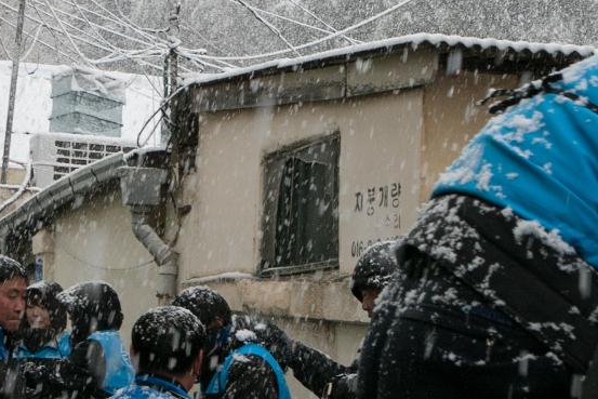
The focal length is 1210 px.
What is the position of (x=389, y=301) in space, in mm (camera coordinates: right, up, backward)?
(134, -150, -1781)

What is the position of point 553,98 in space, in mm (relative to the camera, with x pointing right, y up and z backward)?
(334, 132, -1601)

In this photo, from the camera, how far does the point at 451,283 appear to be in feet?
5.26

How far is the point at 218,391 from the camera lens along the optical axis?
5754 millimetres

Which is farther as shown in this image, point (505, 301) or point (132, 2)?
point (132, 2)

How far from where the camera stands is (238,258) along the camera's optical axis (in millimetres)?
9366

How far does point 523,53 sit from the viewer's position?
6660mm

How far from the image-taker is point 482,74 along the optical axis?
22.7 feet

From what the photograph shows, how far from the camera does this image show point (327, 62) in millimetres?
7716

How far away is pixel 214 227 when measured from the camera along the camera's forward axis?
9919 mm

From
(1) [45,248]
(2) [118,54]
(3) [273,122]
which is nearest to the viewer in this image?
(3) [273,122]

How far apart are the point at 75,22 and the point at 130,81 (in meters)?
5.95

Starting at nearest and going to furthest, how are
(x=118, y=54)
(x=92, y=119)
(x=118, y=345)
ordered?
(x=118, y=345) < (x=118, y=54) < (x=92, y=119)

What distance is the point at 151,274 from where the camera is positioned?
1126 cm

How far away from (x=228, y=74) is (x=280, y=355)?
12.6ft

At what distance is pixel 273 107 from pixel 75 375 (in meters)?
3.08

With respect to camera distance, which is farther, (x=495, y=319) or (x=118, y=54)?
(x=118, y=54)

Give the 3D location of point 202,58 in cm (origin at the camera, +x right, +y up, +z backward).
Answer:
(-160, 233, -2033)

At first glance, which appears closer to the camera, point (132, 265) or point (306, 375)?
point (306, 375)

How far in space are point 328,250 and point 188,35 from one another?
27366 millimetres

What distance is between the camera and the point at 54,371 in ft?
22.0

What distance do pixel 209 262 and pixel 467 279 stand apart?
8412mm

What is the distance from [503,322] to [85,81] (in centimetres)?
2486
